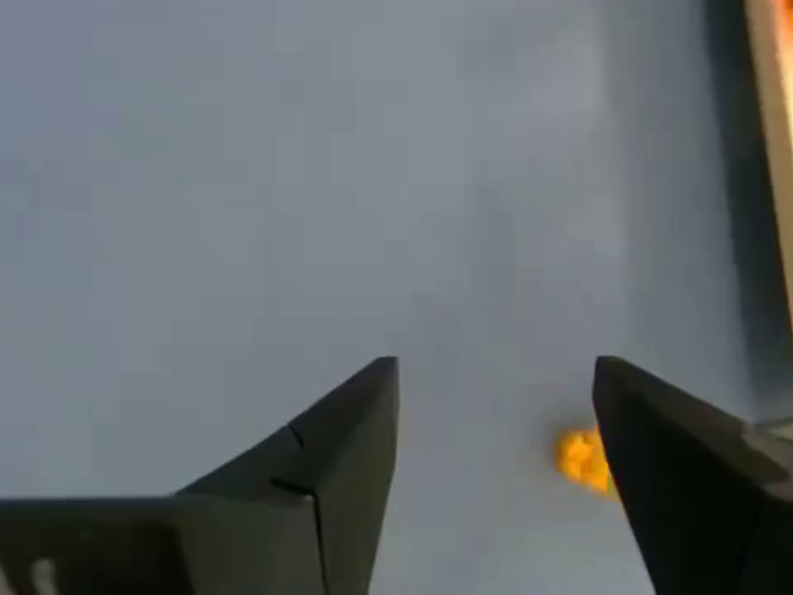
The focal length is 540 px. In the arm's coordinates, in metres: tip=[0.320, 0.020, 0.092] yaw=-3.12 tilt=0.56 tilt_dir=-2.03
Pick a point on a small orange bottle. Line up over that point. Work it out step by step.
Small orange bottle: at (584, 463)
Spot straight below the gripper: (412, 376)
Offset right in the image ≈ 0.067 m
Offset up in the image ≈ -0.034 m
Image right, in the arm's axes = (cos(yaw), sin(yaw)) = (cos(-3.12), sin(-3.12)) = (-1.000, -0.022)
Image up, in the arm's axes = (-sin(yaw), cos(yaw)) = (0.022, -1.000)
Move = offset right * image right + offset up * image up = 0.067 * (-1.000, -0.022) + (-0.034) * (0.022, -1.000) = (-0.068, 0.033) m
Goal = tip + move = (0.320, 0.020) + (-0.068, 0.033) = (0.252, 0.053) m
Distance to move = sqrt((-0.068)^2 + 0.033^2) = 0.076 m
Lined up already (within 0.02 m)? 0.076 >= 0.02, so no
